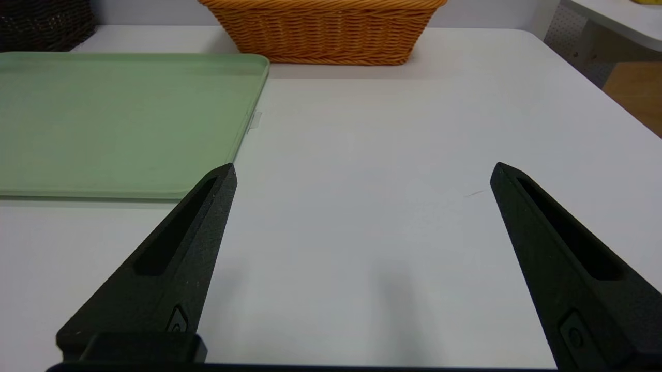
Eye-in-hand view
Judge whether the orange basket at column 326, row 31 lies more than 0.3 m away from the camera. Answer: Yes.
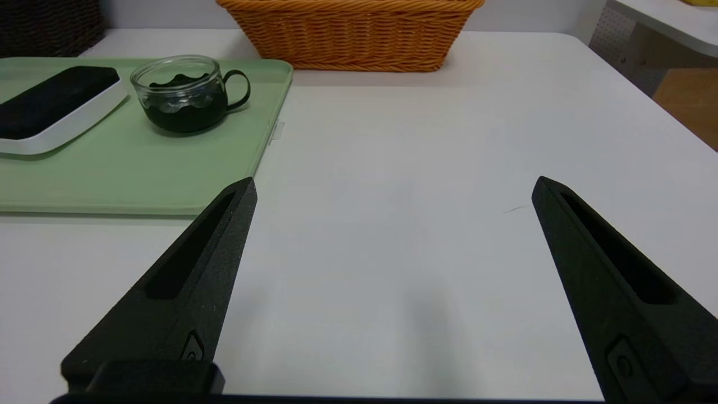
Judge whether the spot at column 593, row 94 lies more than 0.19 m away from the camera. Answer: Yes.
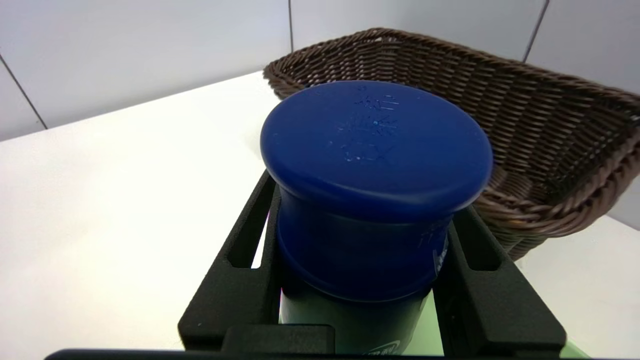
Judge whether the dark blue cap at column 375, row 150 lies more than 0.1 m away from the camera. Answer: No.
